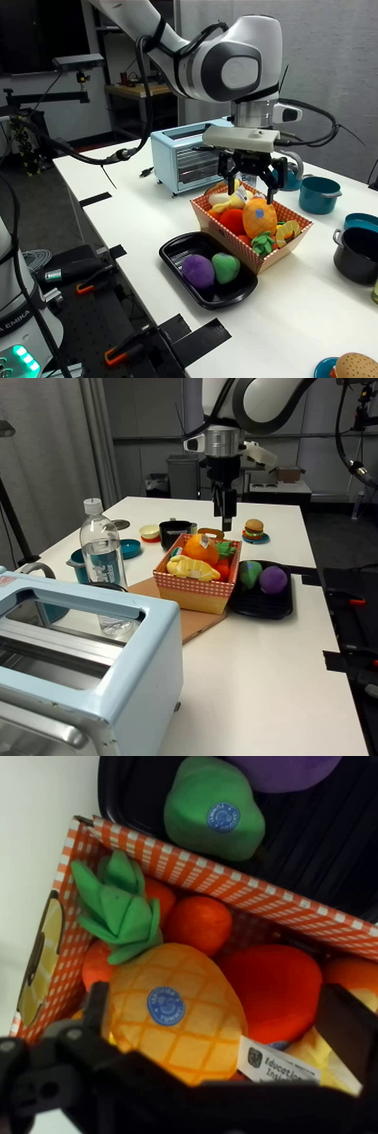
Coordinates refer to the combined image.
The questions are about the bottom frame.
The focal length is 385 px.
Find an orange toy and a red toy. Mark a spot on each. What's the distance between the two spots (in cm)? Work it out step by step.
Orange toy: at (181, 1013), depth: about 21.2 cm
Red toy: at (272, 992), depth: about 26.0 cm
Offset across the image: about 6.8 cm
Depth offset = 26.0 - 21.2 = 4.8 cm
Distance = sqrt(offset across the image^2 + depth offset^2) = sqrt(6.8^2 + 4.8^2) = 8.3 cm
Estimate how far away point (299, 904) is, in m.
0.220
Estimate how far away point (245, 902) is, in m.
0.264
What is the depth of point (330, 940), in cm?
27.2
